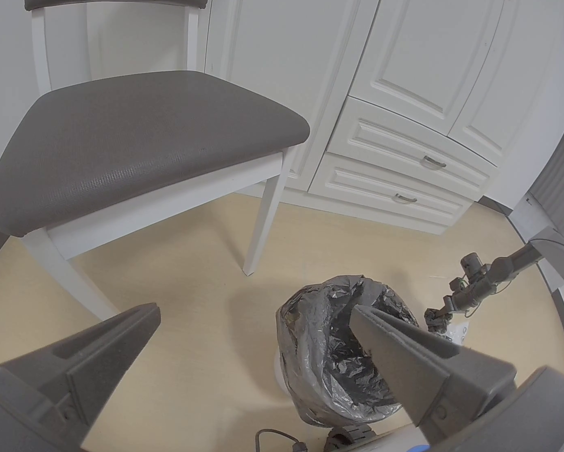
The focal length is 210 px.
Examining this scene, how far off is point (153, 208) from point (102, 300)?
0.570 ft

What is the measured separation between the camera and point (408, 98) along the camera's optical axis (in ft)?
1.688

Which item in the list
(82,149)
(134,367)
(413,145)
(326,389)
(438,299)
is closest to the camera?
(82,149)

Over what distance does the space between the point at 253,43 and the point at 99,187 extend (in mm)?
524

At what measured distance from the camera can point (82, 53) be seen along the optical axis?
330mm

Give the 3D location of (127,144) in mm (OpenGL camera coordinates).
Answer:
(-131, 68, -142)

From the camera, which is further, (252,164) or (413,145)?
(413,145)

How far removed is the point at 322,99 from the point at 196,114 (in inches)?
17.45

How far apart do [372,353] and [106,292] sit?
0.600 metres

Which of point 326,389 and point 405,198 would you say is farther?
point 405,198

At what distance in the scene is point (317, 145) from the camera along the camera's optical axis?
636 millimetres

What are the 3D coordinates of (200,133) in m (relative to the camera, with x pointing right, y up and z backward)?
(-0.078, 0.089, -0.182)

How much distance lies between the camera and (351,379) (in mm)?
318

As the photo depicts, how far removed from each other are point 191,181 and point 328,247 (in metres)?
0.608

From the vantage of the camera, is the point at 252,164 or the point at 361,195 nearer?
the point at 252,164

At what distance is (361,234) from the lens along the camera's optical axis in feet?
2.742

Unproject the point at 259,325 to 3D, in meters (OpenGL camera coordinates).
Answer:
(-0.053, -0.249, -0.504)

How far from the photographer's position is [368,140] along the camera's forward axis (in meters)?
0.609

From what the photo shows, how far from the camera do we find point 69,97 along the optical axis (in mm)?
186

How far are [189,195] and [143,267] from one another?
1.368 feet

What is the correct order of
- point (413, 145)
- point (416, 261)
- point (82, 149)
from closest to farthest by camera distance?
point (82, 149) → point (413, 145) → point (416, 261)

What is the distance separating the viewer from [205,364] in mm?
407

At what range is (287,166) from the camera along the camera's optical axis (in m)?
0.338
